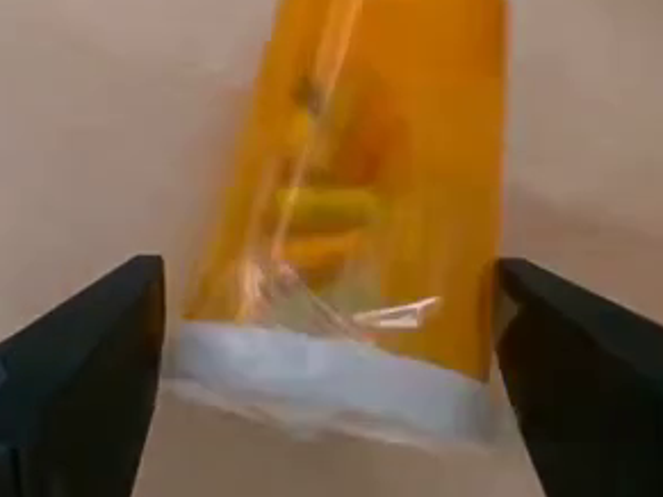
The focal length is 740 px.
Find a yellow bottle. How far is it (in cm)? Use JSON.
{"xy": [340, 311], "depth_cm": 8.8}
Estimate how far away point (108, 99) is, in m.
0.129
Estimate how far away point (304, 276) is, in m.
0.090
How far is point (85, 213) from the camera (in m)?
0.123
